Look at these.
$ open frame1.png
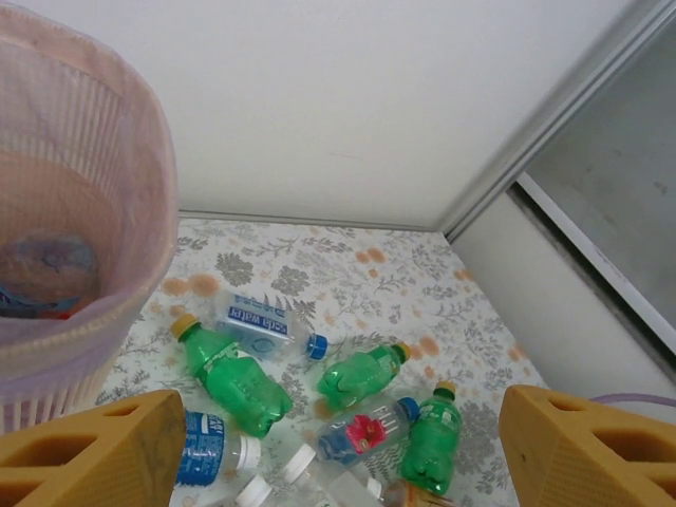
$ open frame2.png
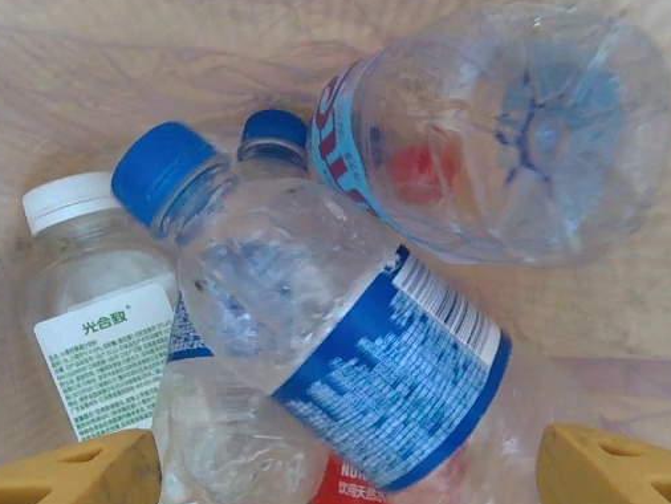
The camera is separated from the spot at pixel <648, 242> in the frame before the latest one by 0.771 m.
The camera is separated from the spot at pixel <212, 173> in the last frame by 0.142 m.
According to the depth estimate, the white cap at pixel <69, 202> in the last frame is 0.206 m from the camera.
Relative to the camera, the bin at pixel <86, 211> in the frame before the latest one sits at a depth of 0.345 m.
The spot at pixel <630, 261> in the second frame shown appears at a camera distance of 0.139 m.
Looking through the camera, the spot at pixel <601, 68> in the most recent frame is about 0.107 m away.
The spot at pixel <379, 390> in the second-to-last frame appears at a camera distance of 0.548 m.
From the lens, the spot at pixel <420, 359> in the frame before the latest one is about 0.681 m away.
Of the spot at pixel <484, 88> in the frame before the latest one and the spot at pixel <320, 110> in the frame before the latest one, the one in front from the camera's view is the spot at pixel <320, 110> in the frame before the latest one.
